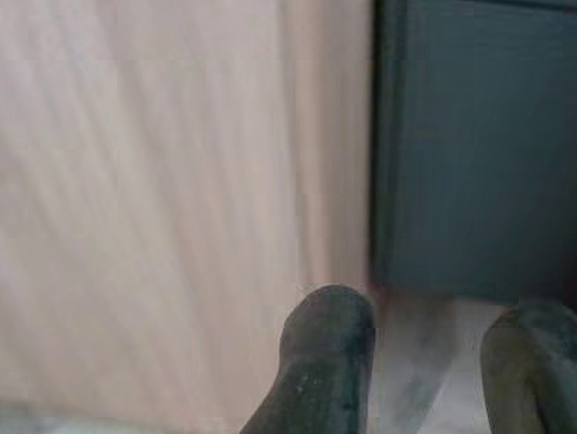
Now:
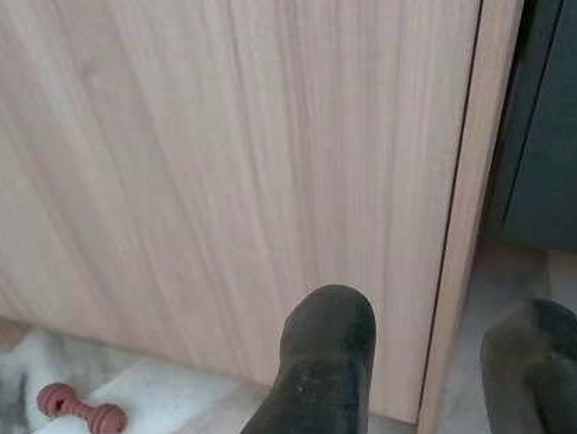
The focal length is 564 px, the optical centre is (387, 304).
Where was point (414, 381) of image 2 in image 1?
hidden
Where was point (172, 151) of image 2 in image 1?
[73, 240]
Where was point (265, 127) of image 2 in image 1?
[148, 219]
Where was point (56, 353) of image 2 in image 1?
out of view
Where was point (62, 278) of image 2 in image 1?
out of view
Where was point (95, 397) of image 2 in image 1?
out of view
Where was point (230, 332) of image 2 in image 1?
[147, 388]
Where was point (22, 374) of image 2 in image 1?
out of view
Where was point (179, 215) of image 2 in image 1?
[86, 291]
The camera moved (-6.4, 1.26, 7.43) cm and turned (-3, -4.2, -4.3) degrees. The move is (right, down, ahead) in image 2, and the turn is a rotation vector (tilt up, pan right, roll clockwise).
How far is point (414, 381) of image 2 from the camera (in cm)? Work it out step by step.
In image 1: hidden, so can't triangulate
Depth ≈ 51.2 cm
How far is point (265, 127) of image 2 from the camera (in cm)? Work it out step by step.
In image 1: (148, 219)
Lens distortion: small
With the camera's turn undone = (148, 219) rotated by (3, 4.2, 4.3) degrees = (201, 175)
Parallax in x = 201 − 265 = -64 px
Pixels from centre = 201 − 387 = -186 px
Depth = (focal length × move right − pixels from centre × move ahead) / parallax = (564 × (-6.4) − (-186) × 7.43) / (-64) = (-3609.6 − (-1381.98)) / (-64) = -2227.62 / (-64) = 34.8 cm
